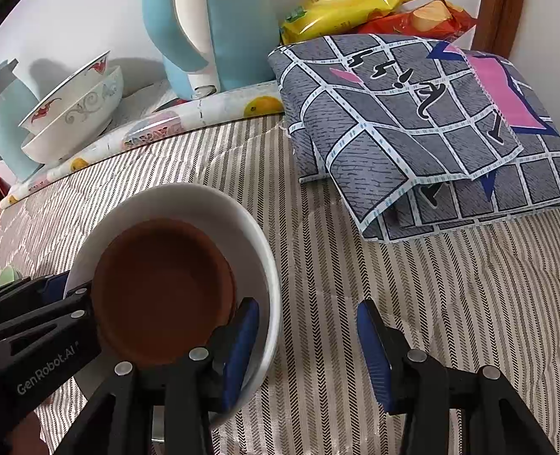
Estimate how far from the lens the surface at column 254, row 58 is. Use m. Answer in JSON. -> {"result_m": 0.233}
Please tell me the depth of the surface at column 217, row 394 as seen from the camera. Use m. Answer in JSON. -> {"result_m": 0.064}
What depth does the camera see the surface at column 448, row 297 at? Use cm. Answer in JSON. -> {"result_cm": 13.2}
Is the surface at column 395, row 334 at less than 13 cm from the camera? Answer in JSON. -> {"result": true}
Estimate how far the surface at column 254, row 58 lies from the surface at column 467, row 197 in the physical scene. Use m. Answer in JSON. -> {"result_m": 0.244}
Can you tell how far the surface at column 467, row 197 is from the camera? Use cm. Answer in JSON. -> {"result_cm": 15.5}
